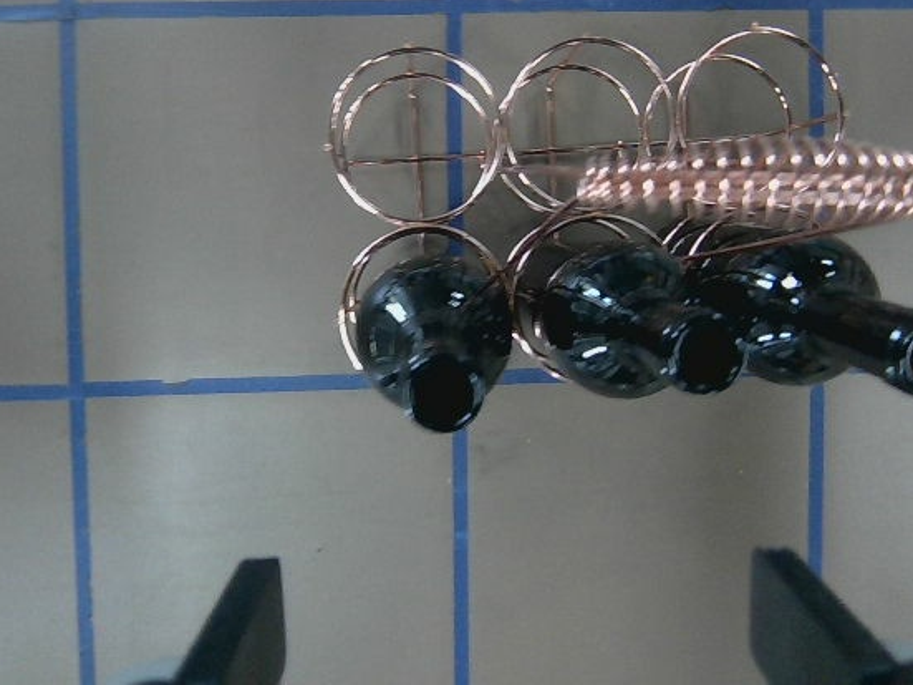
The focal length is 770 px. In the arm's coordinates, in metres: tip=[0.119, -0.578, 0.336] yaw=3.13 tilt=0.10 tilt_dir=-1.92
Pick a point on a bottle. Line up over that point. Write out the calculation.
Bottle: pixel (806, 302)
Where the gripper would land: (457, 378)
Error right in the image ~ 0.137 m
Error up in the image ~ 0.051 m
Image right, in the arm's axes = (cos(yaw), sin(yaw)) = (cos(3.13), sin(3.13)) = (-1.000, 0.012)
Image up, in the arm's axes = (-sin(yaw), cos(yaw)) = (-0.012, -1.000)
Move = error right * image right + error up * image up = 0.137 * (-1.000, 0.012) + 0.051 * (-0.012, -1.000) = (-0.138, -0.049) m
Goal = tip + move = (0.119, -0.578) + (-0.138, -0.049) = (-0.019, -0.627) m
Length of the move = sqrt((-0.138)**2 + (-0.049)**2) = 0.146 m
Lined up to begin with (within 0.02 m)? 0.146 >= 0.02, so no
